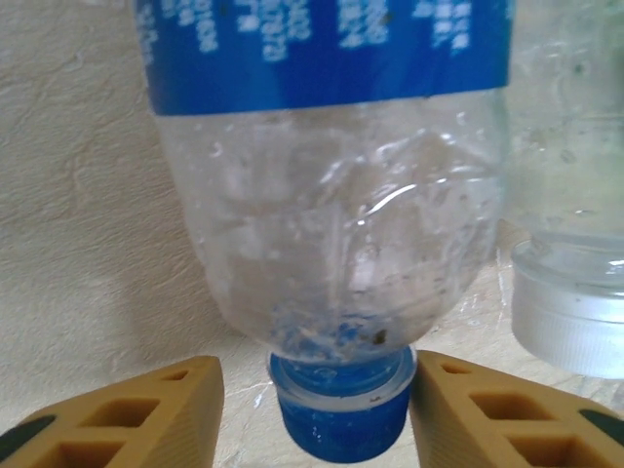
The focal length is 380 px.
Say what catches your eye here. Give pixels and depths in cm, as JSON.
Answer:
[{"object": "white-capped bottle", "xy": [570, 312], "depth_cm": 8.2}, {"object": "blue label", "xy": [327, 63], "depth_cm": 4.3}]

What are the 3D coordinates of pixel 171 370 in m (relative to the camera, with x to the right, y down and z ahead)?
(-0.030, 0.030, 0.082)

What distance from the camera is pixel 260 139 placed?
5.0cm

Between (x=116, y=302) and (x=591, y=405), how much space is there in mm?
103

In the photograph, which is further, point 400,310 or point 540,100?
point 540,100

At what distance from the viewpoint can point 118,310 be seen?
0.317 ft

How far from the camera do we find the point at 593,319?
0.079 meters

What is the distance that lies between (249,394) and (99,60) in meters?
0.095

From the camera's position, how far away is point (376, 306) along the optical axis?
61 millimetres

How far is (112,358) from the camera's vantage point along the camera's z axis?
0.328 ft

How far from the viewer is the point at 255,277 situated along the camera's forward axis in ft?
0.199

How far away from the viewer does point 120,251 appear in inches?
3.64

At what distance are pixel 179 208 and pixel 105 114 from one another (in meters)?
0.026

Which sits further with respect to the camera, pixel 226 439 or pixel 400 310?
pixel 226 439

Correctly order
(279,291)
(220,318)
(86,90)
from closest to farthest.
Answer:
(279,291), (86,90), (220,318)

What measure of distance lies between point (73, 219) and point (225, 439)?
78 mm

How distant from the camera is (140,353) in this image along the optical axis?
101 mm

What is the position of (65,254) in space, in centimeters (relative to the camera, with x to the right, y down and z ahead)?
(-5.8, 0.6, 9.0)
